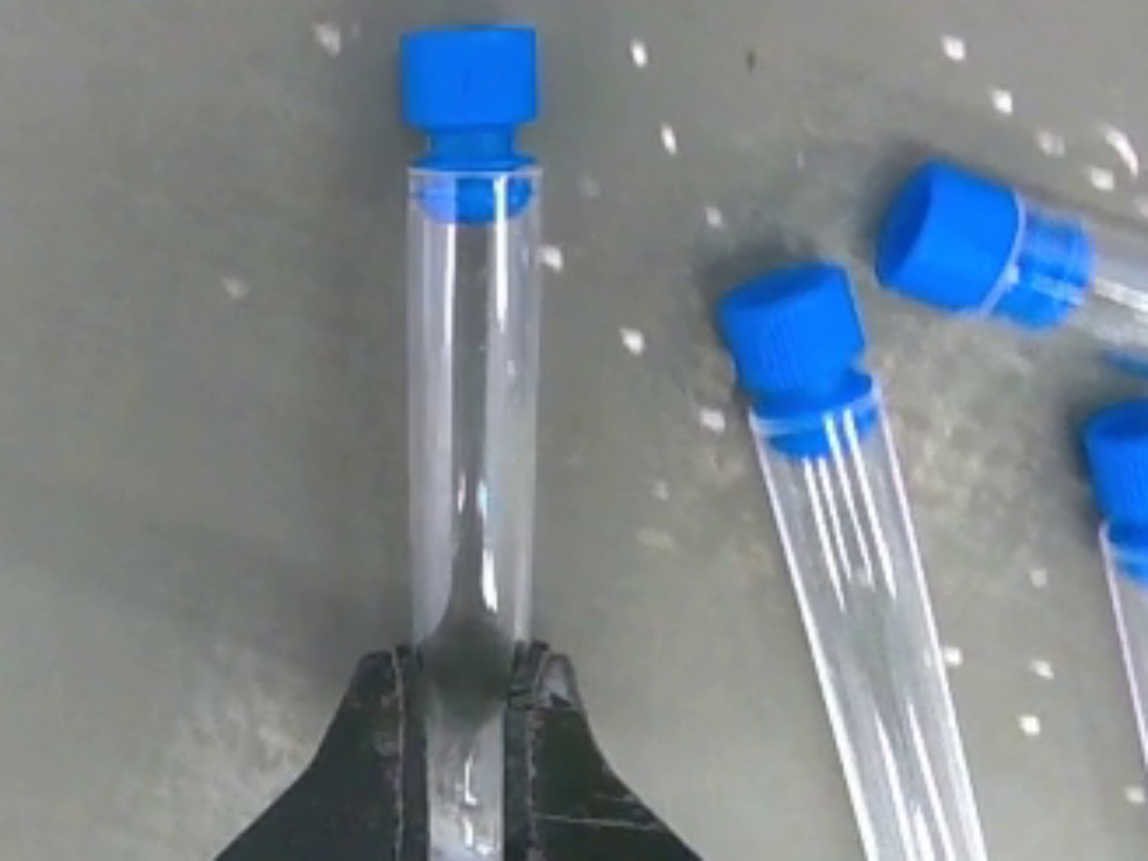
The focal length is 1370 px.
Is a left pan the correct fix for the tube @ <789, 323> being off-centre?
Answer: no
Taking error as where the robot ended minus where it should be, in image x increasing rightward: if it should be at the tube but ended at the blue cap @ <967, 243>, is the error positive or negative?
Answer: positive
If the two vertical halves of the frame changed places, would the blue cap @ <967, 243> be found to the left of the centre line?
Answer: yes
